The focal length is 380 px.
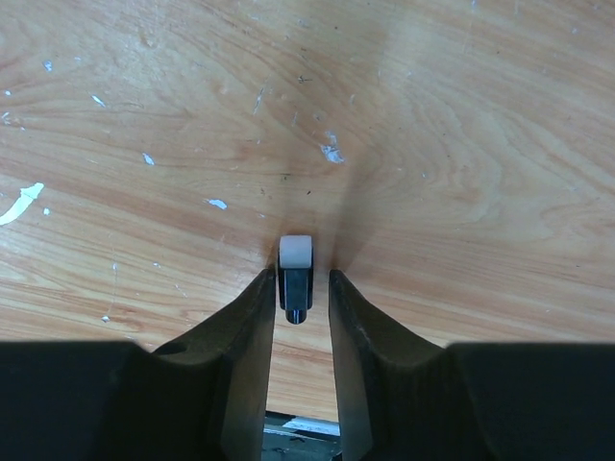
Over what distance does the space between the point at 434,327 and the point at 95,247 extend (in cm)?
15.0

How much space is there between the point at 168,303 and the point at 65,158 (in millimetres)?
72

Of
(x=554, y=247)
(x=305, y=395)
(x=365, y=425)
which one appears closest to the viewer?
(x=365, y=425)

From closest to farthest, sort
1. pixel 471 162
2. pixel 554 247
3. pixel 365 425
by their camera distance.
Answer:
pixel 365 425 → pixel 471 162 → pixel 554 247

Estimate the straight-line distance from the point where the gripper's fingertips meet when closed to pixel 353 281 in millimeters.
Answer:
27

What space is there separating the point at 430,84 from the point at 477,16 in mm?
19

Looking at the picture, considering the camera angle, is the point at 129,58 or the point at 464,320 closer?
the point at 129,58

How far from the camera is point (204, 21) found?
3.73 inches

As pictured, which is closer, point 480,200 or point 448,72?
point 448,72

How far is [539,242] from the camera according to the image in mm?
143

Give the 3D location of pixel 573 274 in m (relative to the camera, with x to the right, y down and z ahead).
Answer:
(0.112, 0.019, 0.154)

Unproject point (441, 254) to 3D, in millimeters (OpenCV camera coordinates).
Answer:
(54, 11, 146)

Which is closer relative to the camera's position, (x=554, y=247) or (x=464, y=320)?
(x=554, y=247)

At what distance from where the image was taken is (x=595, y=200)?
0.131 m

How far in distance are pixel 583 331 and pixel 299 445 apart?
187 millimetres

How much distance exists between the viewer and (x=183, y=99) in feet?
0.351

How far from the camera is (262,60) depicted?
0.101 meters

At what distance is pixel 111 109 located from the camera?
108 mm

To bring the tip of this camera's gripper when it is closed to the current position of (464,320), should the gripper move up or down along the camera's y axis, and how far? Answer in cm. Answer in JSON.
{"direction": "down", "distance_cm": 2.3}

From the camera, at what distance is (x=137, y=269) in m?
0.149

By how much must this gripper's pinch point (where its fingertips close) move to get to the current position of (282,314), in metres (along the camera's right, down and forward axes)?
(-0.003, 0.019, 0.018)

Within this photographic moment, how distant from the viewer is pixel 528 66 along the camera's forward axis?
0.337 ft

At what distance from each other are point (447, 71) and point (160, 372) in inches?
4.05

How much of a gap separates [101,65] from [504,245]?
149mm

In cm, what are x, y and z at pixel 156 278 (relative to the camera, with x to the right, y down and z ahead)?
(-6.1, 2.0, 15.2)

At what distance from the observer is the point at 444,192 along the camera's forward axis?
128 mm

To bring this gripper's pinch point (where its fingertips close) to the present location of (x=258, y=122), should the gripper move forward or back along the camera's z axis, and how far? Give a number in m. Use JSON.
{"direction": "back", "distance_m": 0.037}
